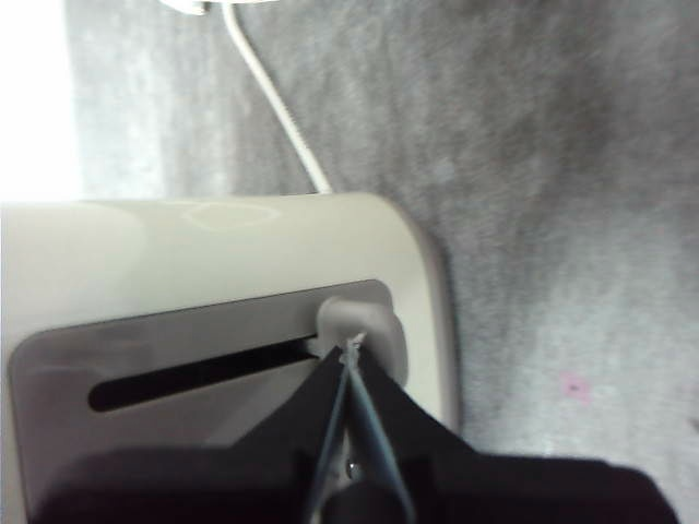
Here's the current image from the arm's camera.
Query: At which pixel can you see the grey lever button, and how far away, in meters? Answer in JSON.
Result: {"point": [363, 320], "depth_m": 0.150}
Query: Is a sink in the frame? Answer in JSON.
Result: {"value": false}
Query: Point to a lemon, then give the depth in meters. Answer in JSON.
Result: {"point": null, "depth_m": null}
